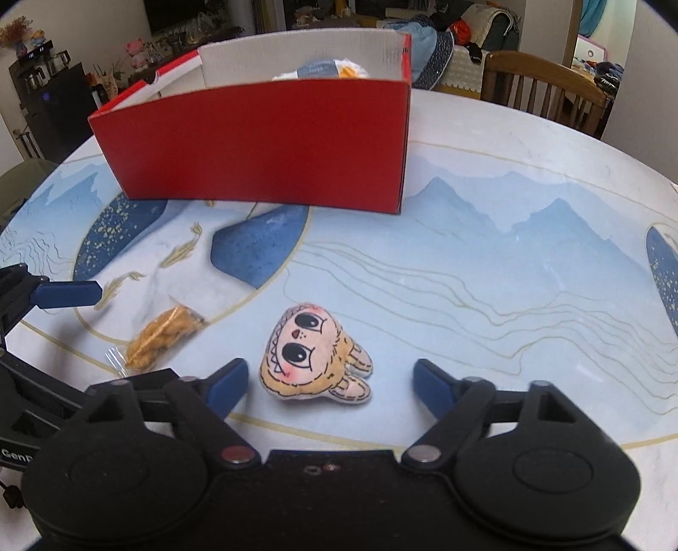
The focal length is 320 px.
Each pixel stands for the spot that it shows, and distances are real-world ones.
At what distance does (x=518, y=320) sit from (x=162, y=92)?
1.357 feet

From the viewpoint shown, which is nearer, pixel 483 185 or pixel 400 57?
pixel 483 185

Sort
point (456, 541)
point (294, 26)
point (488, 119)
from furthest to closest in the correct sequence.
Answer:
point (294, 26) → point (488, 119) → point (456, 541)

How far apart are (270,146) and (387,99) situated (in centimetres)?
8.8

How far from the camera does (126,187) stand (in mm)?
265

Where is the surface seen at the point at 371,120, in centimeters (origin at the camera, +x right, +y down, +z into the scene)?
(2.4, -10.3, 17.1)

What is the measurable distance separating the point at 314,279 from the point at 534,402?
0.156 meters

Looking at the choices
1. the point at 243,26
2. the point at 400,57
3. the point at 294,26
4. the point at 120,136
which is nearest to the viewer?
the point at 120,136

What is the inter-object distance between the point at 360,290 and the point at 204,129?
0.161 m

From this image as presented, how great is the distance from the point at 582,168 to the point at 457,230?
25.2 cm

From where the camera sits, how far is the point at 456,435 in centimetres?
6.3

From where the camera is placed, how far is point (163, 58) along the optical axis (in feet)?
7.388

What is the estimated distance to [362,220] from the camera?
0.235 metres

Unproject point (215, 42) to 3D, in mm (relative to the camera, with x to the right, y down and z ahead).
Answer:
(-1419, -2998, 2751)

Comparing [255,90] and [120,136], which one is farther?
[120,136]

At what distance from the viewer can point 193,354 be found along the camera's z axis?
179mm

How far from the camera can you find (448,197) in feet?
0.813

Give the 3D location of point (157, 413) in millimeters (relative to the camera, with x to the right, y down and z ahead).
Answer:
(-53, 38, 81)

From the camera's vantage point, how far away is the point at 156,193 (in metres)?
0.266

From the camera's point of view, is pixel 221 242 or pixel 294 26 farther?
pixel 294 26

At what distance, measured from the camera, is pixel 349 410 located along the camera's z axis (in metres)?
0.157

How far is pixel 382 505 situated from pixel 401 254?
18.5 cm

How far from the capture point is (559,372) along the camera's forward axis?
0.155 m
